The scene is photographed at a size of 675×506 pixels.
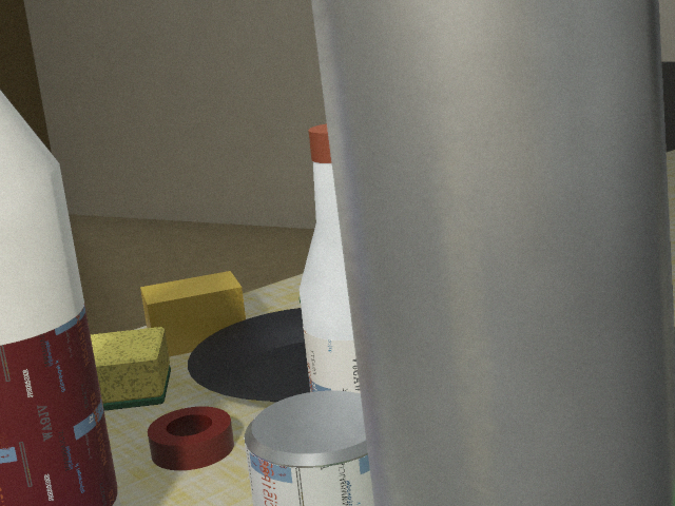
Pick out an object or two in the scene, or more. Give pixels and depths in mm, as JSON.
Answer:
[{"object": "block", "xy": [193, 309], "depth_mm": 873}]

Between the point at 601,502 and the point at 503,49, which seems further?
the point at 601,502

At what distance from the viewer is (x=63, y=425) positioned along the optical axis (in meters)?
0.532

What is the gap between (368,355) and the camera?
0.803ft

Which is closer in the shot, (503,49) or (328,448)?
(503,49)

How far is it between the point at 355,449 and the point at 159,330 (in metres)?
0.396

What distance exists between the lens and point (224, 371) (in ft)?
2.665

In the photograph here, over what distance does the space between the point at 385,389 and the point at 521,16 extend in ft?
0.299

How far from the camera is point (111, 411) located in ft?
2.571

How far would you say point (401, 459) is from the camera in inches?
9.46

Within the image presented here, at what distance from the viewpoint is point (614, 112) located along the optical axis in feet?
0.701

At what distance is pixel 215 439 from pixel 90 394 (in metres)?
0.155

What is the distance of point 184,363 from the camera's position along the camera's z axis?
33.92 inches

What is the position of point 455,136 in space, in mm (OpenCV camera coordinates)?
(24, -24, 210)

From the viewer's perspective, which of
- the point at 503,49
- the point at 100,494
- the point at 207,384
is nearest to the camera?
the point at 503,49

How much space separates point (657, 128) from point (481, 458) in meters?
0.084

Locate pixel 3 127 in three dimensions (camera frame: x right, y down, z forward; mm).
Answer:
(-164, -62, 500)

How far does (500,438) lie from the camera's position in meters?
0.225
